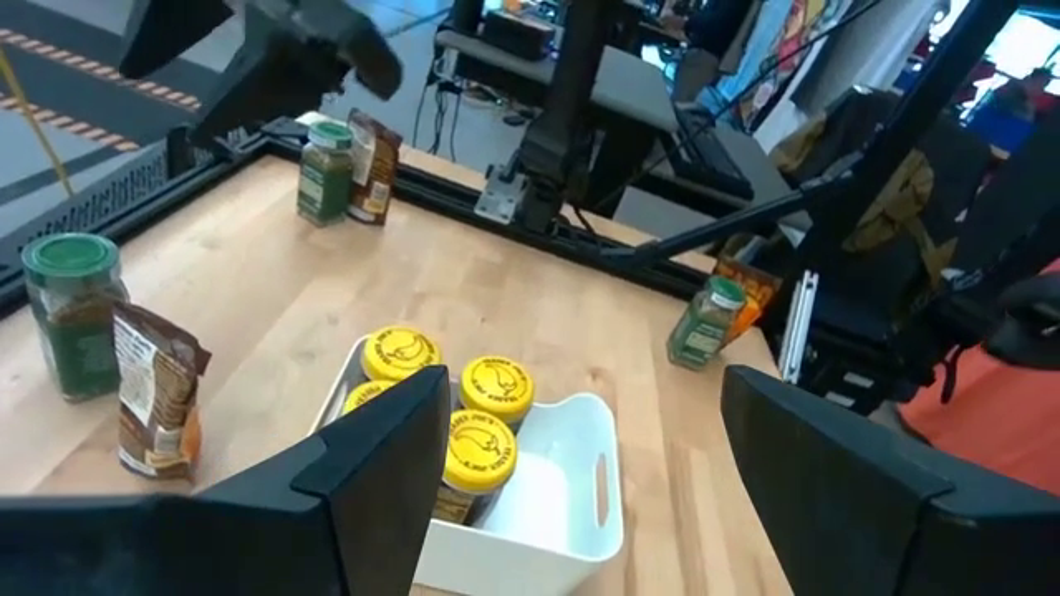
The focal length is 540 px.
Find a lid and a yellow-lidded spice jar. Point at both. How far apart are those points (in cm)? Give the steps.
Lid: at (481, 456), depth ≈ 29.6 cm
Yellow-lidded spice jar: at (403, 350), depth ≈ 33.8 cm
Gap in the image plane ≈ 7.6 cm
Depth gap = 33.8 - 29.6 = 4.2 cm
Distance = √(gap in the image plane² + depth gap²) = √(7.6² + 4.2²) = 8.7 cm
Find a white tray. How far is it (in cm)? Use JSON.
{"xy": [514, 552], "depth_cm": 29.8}
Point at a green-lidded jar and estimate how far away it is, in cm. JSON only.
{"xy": [72, 264], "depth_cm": 31.2}
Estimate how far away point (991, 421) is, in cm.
188.0
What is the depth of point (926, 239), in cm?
157.6
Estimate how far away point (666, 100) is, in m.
1.076
